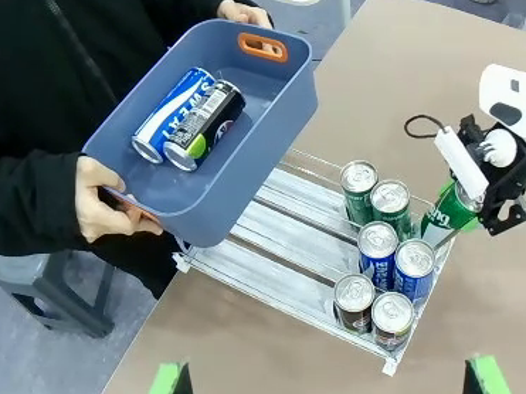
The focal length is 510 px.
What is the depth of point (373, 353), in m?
0.711
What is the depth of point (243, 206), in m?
0.598
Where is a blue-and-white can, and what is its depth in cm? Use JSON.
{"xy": [187, 94], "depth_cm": 61.0}
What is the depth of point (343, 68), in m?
0.975
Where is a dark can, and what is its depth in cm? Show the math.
Location: (209, 121)
Edges: (173, 164), (236, 87)
Size in the image = √((236 - 173)² + (164 - 87)²) = 99 px
Real size ≈ 12.2 cm
Depth = focal length · real size / size in the image = 510 · 12.2 / 99 = 62.8 cm
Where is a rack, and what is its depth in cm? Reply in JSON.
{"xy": [285, 255], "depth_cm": 78.9}
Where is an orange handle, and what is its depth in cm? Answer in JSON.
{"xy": [253, 44], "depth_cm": 64.4}
